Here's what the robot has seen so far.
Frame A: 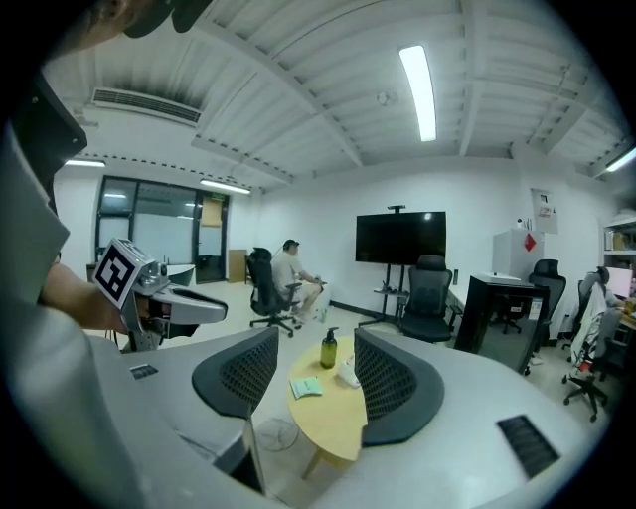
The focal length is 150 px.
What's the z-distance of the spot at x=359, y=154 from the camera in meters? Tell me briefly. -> The camera is 4.53m from the spot at x=359, y=154.
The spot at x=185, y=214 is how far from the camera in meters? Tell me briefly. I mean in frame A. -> Around 6.27m.
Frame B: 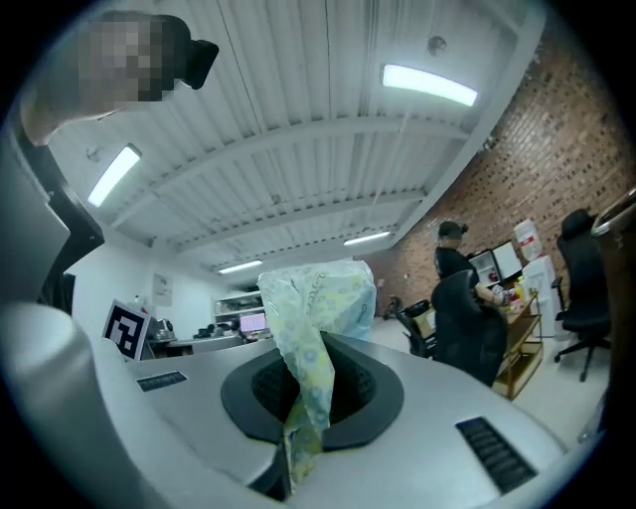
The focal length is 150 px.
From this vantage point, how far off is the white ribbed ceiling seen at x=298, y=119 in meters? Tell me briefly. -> The camera is 2.42m from the white ribbed ceiling seen at x=298, y=119.
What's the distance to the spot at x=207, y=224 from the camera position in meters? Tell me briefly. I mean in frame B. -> 4.85m.
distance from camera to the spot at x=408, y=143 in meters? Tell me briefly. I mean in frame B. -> That's 2.88m.
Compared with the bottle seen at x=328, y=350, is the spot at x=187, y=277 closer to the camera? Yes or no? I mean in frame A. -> no
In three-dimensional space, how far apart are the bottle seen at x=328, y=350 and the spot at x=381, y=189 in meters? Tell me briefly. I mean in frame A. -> roughly 5.28m
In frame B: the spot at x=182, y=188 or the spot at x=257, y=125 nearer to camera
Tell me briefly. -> The spot at x=257, y=125 sits closer.
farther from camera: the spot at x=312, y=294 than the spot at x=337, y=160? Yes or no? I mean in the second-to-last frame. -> no
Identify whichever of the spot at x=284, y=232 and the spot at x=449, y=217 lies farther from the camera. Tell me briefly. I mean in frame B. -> The spot at x=284, y=232 sits farther back.
